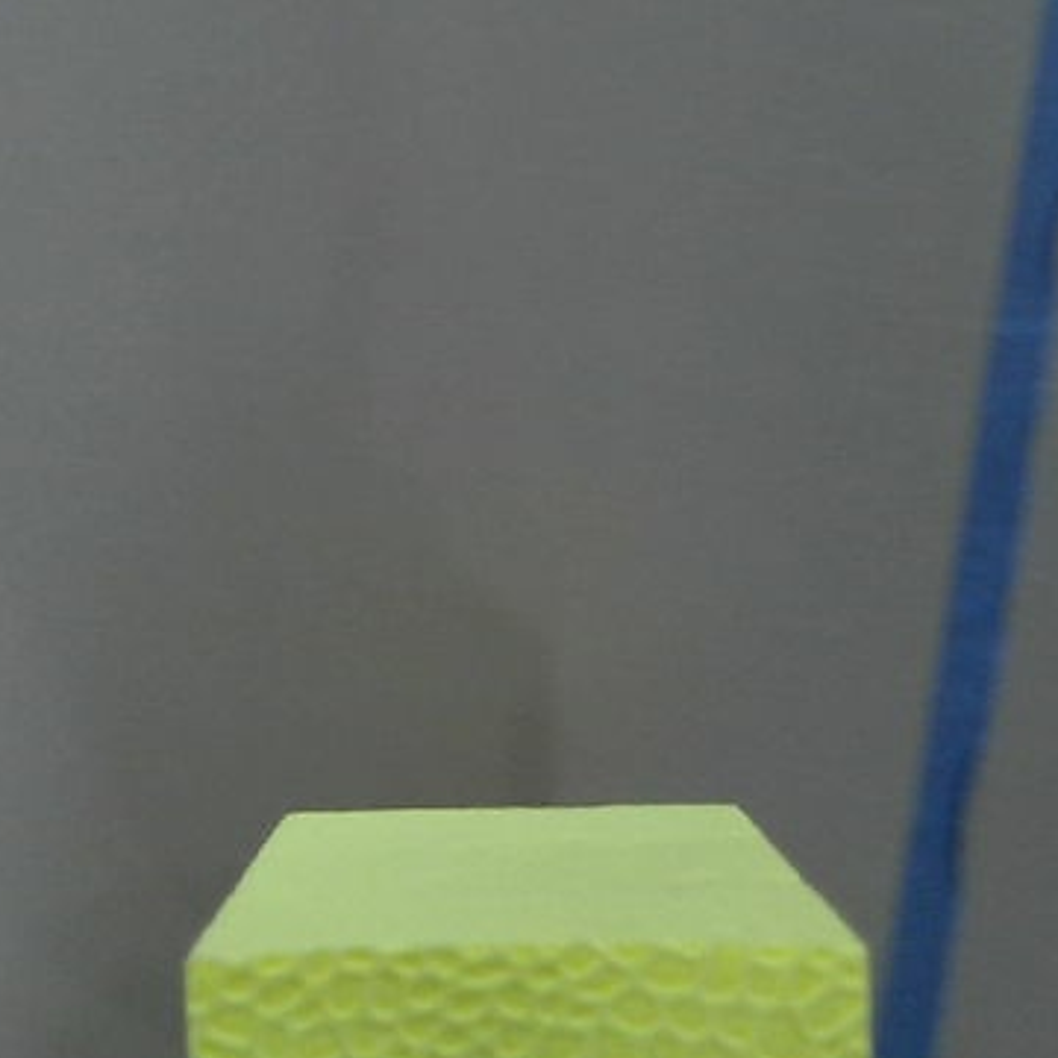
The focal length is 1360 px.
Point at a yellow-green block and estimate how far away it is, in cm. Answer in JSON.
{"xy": [527, 971], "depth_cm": 12.5}
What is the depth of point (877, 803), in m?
0.221
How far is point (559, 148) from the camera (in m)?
0.229
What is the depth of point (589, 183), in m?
0.229
